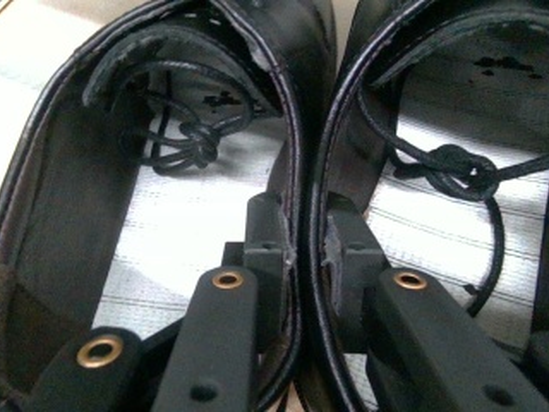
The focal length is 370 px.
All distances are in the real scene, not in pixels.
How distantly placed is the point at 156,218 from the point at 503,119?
20.5 cm

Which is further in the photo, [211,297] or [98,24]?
[98,24]

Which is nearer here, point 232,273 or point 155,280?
point 232,273

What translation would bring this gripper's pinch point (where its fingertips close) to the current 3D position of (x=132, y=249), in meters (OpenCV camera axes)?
(-0.084, 0.018, 0.094)

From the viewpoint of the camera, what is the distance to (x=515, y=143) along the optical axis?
0.690 feet

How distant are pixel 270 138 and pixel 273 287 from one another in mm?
161

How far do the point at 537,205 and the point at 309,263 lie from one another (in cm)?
17.6

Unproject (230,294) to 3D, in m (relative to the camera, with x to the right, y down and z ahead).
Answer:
(-0.008, 0.016, 0.068)

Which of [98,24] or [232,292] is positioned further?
[98,24]

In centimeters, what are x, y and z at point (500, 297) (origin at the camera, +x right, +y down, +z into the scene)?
(11.2, 4.6, 18.8)

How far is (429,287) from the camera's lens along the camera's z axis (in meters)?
0.071

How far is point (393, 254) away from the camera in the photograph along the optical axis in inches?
7.72

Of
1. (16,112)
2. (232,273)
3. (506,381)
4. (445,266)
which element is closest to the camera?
(506,381)

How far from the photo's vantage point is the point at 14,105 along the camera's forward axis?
260 millimetres

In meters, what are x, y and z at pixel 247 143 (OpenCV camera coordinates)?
(-0.016, -0.038, 0.229)

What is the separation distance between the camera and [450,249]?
19.7cm

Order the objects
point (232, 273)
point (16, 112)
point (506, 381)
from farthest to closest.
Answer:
point (16, 112) → point (232, 273) → point (506, 381)

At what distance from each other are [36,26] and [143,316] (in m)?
0.254

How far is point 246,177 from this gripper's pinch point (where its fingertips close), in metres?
0.114

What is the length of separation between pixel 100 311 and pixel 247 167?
0.114 meters

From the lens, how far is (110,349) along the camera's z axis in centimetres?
5.9

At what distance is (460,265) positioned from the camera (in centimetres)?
19.4

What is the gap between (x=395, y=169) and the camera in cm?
20.8

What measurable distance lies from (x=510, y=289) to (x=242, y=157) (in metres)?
0.159

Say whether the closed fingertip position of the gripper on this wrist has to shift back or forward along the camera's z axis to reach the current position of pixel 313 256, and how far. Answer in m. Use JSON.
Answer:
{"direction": "back", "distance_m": 0.024}

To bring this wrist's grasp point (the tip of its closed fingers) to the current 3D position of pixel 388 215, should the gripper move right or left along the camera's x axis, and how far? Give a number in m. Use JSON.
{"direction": "right", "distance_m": 0.057}

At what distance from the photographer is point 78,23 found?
0.936 ft
